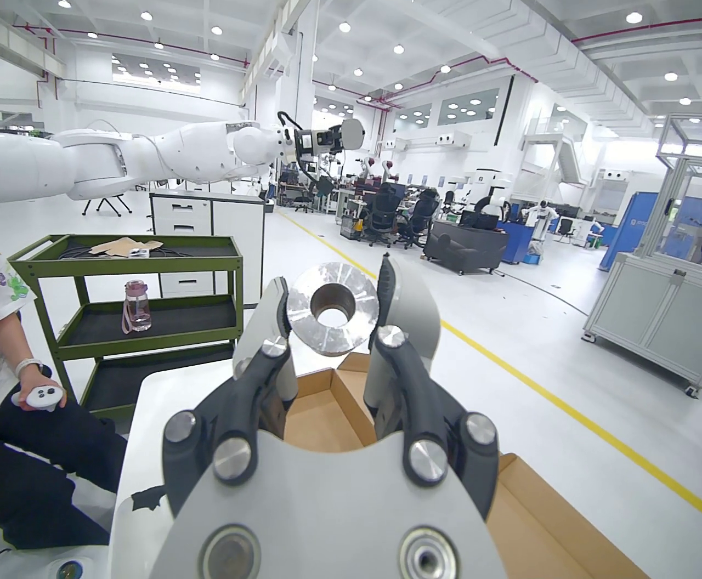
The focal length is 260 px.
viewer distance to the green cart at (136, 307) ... 1.06 m
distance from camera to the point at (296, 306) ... 0.11 m
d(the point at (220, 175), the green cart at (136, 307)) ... 0.87 m
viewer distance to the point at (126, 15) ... 4.28 m
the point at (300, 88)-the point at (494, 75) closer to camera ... the point at (300, 88)
